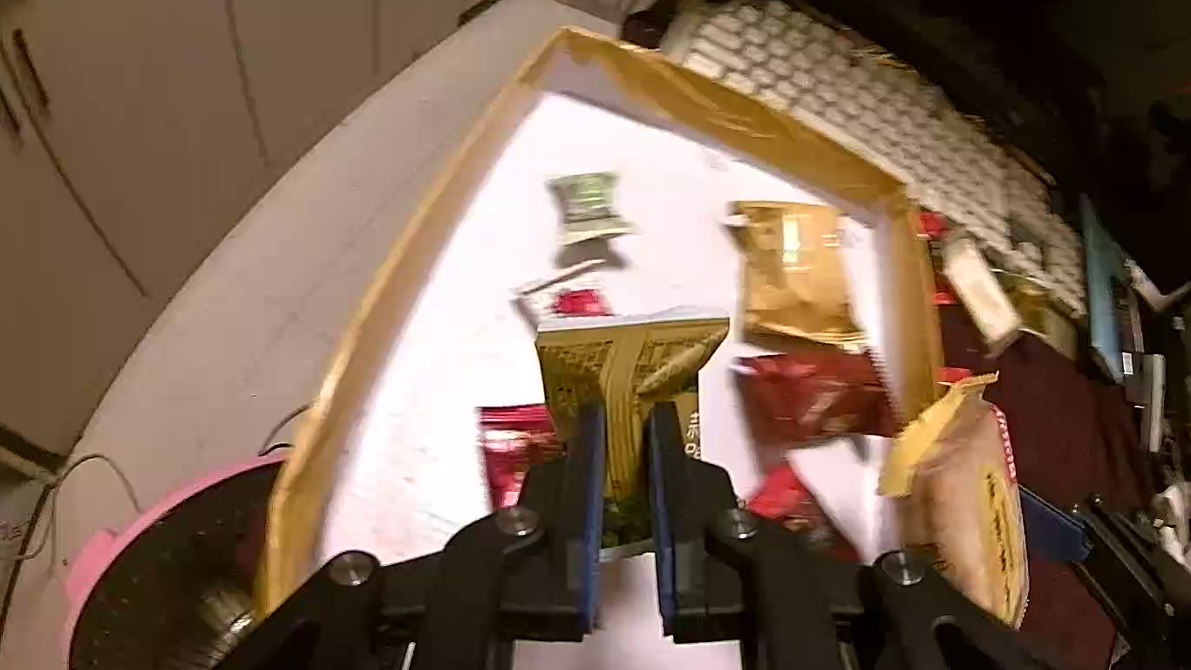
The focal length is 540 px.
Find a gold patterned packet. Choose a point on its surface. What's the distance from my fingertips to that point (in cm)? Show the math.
Where the fingertips would meet: pixel (620, 427), depth ≈ 13.1 cm
Gold patterned packet: pixel (793, 267), depth ≈ 23.9 cm
Ahead = object depth − fingertip depth = 23.9 − 13.1 = 10.8 cm
Right of the fingertips ≈ 7.9 cm
Down from the fingertips ≈ -4.4 cm
Straight-line distance = √(ahead² + right² + down²) = √(10.8² + 7.9² + (-4.4)²) = 14.1 cm
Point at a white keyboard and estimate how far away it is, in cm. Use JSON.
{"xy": [842, 86], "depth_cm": 34.2}
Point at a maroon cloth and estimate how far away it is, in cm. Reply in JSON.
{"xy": [1065, 472], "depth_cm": 26.8}
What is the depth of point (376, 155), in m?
1.111
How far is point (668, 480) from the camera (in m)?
0.093
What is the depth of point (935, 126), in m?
0.358
